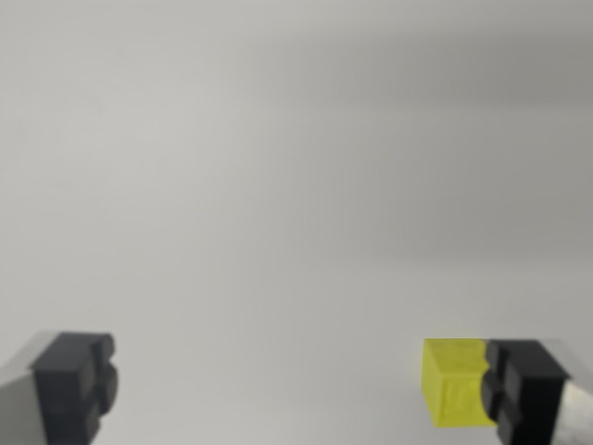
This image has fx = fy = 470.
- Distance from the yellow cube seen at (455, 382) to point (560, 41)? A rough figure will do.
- 287 mm.
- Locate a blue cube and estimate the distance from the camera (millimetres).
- I don't see a blue cube.
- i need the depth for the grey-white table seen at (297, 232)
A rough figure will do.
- 417 mm.
